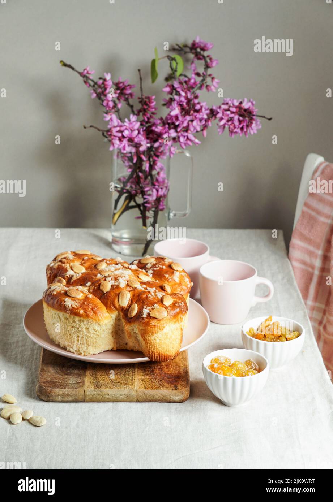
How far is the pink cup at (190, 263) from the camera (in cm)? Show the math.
Opposite edges: (154, 245), (199, 297)
Physical size ≈ 15.6 cm
Apparent size = √((199 − 154)² + (297 − 245)²) = 69 px
Focal length ≈ 530 px
Distance from the camera = focal length × physical size ÷ apparent size = 530 × 15.6 ÷ 69 = 119.8 cm
